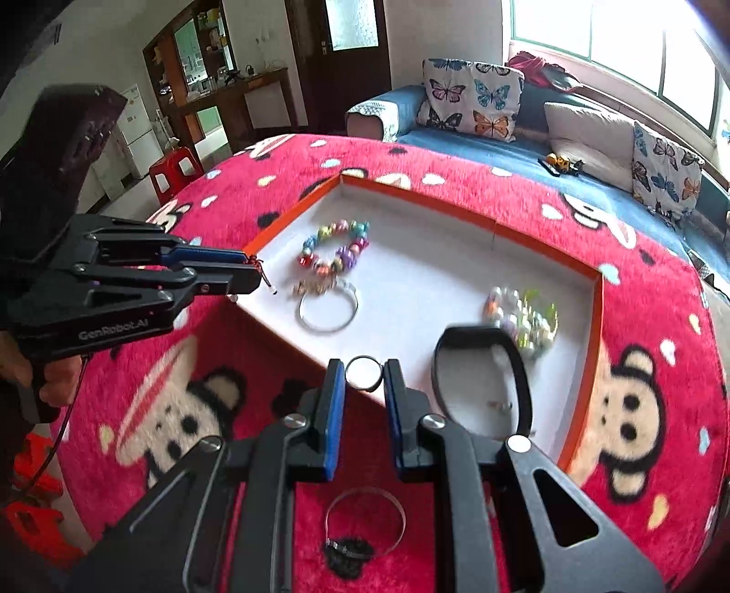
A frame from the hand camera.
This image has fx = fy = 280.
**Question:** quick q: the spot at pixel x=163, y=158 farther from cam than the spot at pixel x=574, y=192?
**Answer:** Yes

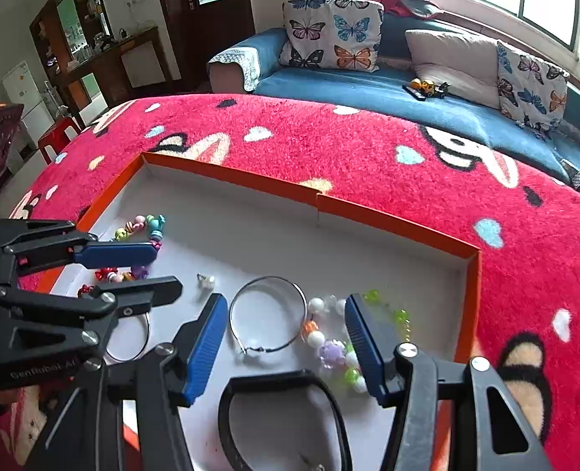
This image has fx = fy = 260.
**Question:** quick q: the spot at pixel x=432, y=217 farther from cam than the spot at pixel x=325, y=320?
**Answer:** Yes

